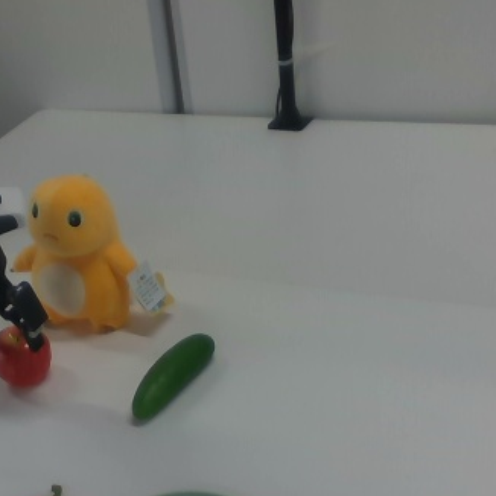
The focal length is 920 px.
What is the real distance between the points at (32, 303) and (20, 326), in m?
0.039
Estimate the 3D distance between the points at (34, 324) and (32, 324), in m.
0.002
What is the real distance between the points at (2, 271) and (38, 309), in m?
0.063
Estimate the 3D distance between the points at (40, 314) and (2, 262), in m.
0.077
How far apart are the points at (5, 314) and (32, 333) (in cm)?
4.3
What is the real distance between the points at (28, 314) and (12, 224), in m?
0.114
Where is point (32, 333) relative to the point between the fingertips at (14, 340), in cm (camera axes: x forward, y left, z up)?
-5.6, -3.1, 0.9
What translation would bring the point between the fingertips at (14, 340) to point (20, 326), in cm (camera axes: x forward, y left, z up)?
-6.6, -1.8, 1.9
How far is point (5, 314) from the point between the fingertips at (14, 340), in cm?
8.0
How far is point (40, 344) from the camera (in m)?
1.156
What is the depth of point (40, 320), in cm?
112.3
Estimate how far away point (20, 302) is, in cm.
109.6
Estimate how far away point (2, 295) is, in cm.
111.1
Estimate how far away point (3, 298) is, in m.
1.115
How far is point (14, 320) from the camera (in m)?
1.131
